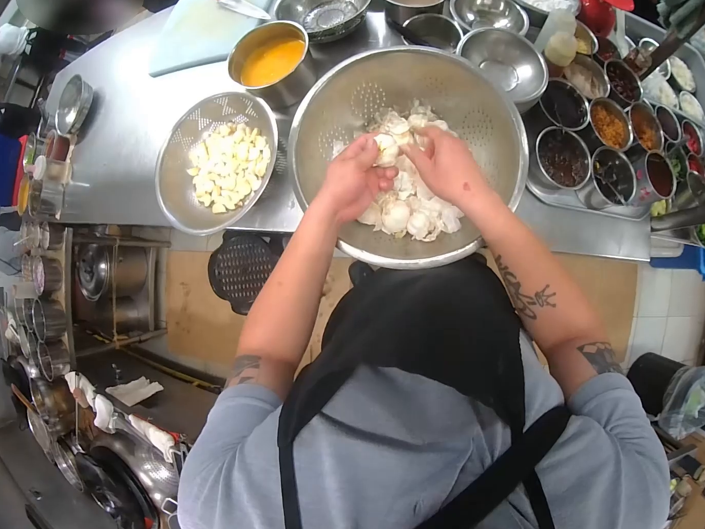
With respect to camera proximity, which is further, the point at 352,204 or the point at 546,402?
the point at 352,204

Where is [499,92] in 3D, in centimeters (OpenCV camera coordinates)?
(23.5, -27.6, 41.4)

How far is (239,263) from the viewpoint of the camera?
1045 millimetres

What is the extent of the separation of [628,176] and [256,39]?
2.610 ft

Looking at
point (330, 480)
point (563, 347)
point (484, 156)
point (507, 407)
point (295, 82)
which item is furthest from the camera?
point (295, 82)

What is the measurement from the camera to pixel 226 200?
61.5 cm

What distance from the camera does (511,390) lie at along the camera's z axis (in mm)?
212

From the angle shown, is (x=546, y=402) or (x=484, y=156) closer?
(x=546, y=402)

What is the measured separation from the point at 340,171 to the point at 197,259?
1.386 metres

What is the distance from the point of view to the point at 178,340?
5.159 ft

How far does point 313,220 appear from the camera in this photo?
0.408 metres

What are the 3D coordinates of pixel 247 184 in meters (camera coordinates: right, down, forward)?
(-0.218, -0.163, 0.611)

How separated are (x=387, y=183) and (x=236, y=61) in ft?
1.410

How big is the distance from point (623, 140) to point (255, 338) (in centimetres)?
75.9

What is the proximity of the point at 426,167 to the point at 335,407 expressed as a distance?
320mm

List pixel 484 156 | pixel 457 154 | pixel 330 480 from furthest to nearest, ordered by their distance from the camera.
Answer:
pixel 484 156, pixel 457 154, pixel 330 480

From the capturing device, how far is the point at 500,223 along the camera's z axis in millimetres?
354

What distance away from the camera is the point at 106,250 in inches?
44.29

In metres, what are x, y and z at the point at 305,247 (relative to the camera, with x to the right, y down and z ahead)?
(-0.061, -0.022, 0.405)

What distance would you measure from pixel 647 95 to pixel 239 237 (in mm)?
1462

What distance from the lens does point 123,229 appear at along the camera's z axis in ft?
5.224

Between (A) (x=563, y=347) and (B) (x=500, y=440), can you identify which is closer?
(B) (x=500, y=440)

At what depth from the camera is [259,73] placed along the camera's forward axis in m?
0.555
